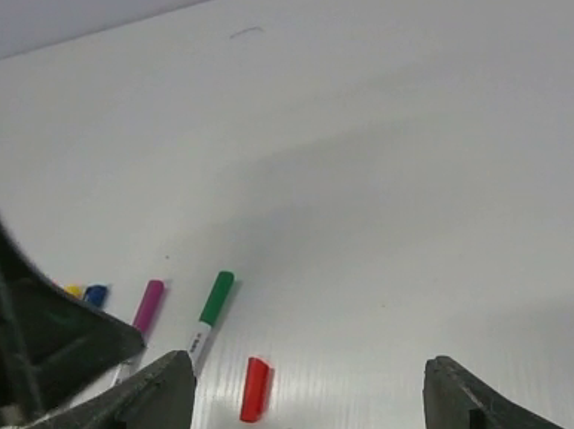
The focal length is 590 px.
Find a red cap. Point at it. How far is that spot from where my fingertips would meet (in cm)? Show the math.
Where the fingertips would meet: at (318, 363), depth ≈ 14.9 cm
Red cap: at (258, 371), depth ≈ 38.0 cm
Forward = object depth - fingertip depth = 38.0 - 14.9 = 23.1 cm
Right of the fingertips ≈ -4.4 cm
Down from the fingertips ≈ 3.2 cm
Distance = √(forward² + right² + down²) = √(23.1² + (-4.4)² + 3.2²) = 23.7 cm
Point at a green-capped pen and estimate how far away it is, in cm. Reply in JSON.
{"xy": [219, 294], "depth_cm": 41.9}
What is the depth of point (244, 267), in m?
0.432
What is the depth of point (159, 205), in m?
0.492
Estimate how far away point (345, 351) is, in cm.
37.5
